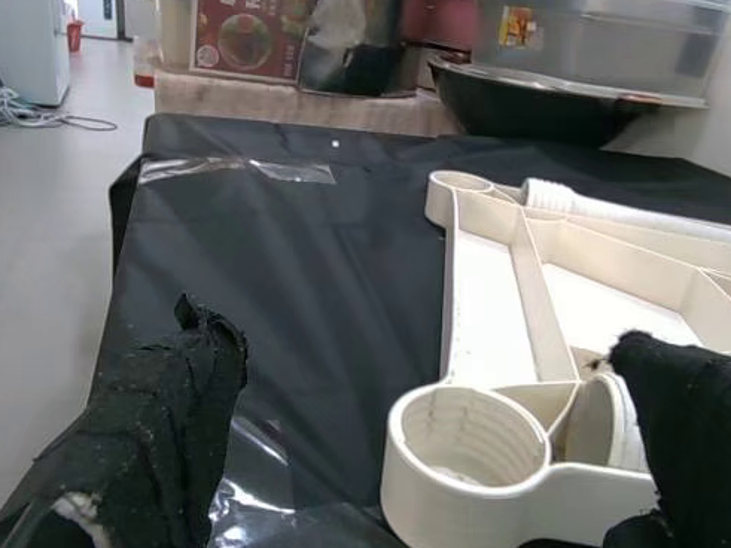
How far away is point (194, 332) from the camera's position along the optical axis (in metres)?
0.095

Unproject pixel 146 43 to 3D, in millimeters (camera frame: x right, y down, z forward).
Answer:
(-403, -425, 1131)

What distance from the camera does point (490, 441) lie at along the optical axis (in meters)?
0.223

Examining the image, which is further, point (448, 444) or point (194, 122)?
point (194, 122)

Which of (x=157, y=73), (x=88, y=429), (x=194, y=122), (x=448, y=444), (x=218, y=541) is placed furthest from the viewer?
(x=157, y=73)

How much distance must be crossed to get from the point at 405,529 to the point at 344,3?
1.020 m

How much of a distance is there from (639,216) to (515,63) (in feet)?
1.678

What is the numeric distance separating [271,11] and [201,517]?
107.1 cm

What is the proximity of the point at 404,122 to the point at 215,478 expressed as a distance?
1108 millimetres

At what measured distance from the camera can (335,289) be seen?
374 mm

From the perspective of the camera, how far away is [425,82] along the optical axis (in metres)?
1.224

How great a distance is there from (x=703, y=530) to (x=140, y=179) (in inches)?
20.10

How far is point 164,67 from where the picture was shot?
3.423 feet

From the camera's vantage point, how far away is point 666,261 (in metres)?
0.415

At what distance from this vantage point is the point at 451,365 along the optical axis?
25.5 centimetres

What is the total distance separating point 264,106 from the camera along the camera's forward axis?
3.496 feet

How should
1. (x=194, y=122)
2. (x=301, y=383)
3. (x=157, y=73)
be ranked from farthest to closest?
1. (x=157, y=73)
2. (x=194, y=122)
3. (x=301, y=383)

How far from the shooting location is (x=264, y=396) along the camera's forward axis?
0.270 m

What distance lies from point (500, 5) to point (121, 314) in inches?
32.56

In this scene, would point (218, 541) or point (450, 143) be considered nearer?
point (218, 541)

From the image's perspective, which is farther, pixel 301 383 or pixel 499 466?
pixel 301 383

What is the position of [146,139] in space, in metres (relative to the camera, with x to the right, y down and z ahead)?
(-0.229, -0.142, 0.644)

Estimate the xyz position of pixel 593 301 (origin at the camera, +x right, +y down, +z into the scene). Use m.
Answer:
(0.155, 0.019, 0.403)
